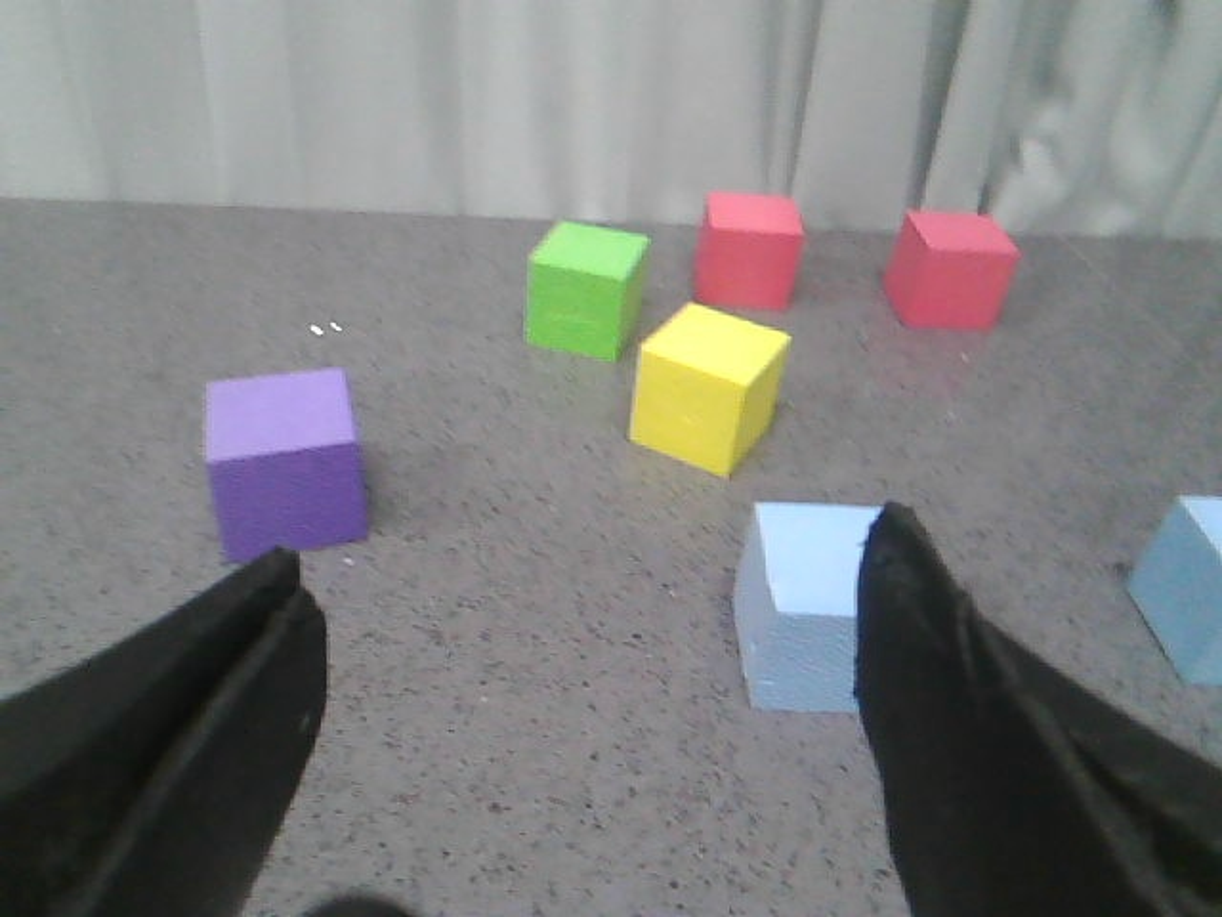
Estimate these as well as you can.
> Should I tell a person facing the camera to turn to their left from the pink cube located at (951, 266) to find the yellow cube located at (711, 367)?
No.
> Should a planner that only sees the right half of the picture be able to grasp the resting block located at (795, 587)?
Yes.
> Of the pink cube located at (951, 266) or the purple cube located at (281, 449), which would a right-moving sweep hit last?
The pink cube.
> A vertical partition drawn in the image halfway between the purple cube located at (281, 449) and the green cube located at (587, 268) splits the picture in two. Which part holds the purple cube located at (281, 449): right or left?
Left.
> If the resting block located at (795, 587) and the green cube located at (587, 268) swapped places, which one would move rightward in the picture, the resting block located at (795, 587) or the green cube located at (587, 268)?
The green cube.
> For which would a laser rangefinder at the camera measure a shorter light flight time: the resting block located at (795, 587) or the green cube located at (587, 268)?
The resting block.
